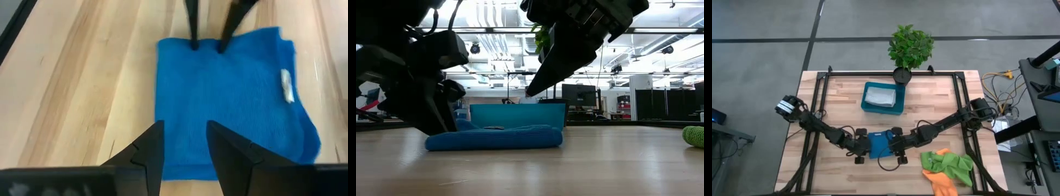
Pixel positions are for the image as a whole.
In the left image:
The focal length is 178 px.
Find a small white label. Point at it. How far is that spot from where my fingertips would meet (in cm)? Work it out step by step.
Where the fingertips would meet: pixel (190, 128), depth ≈ 10.9 cm
Small white label: pixel (287, 86), depth ≈ 18.3 cm
Forward = object depth − fingertip depth = 18.3 − 10.9 = 7.4 cm
Right of the fingertips ≈ 10.9 cm
Down from the fingertips ≈ -3.1 cm
Total distance = √(forward² + right² + down²) = √(7.4² + 10.9² + (-3.1)²) = 13.5 cm
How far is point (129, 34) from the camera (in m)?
0.218
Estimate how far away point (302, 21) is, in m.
0.223
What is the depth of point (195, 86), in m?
0.190
